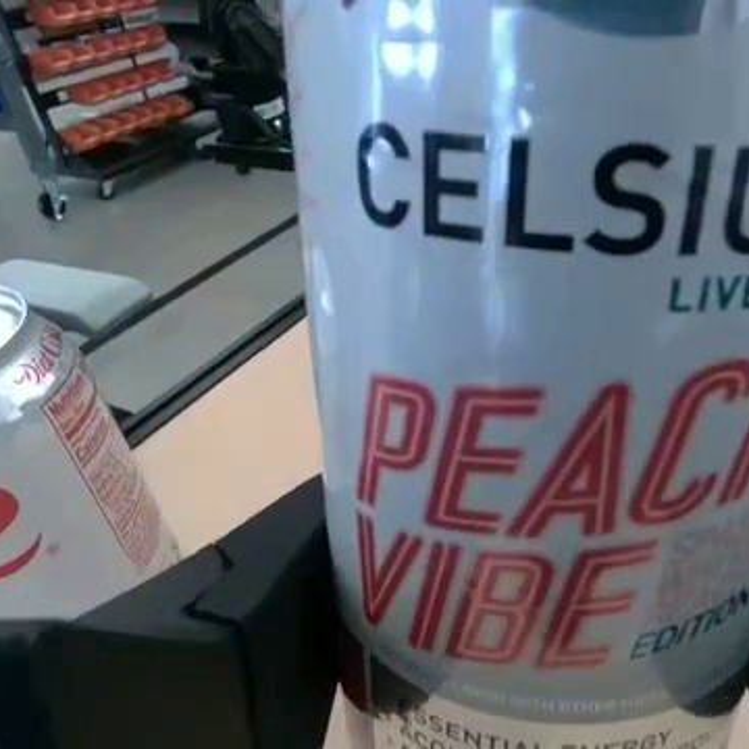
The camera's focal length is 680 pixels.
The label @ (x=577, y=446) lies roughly 2.1 inches from the fingertips.
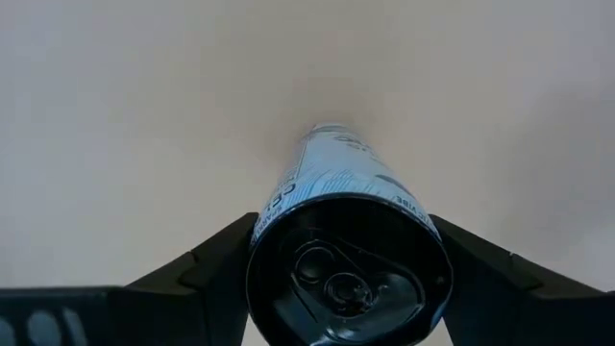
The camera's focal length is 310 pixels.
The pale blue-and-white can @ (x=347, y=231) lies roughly 1.1 inches from the fingertips.
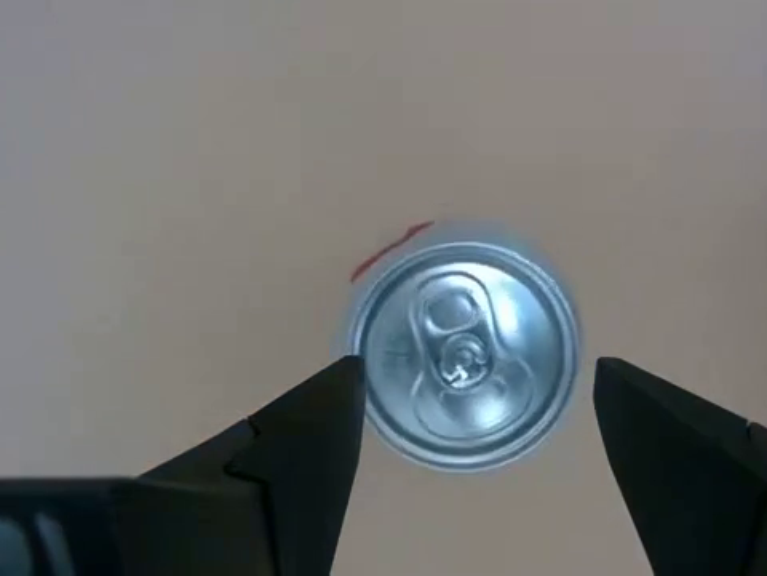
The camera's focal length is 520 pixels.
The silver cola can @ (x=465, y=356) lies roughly 0.4 inches from the fingertips.
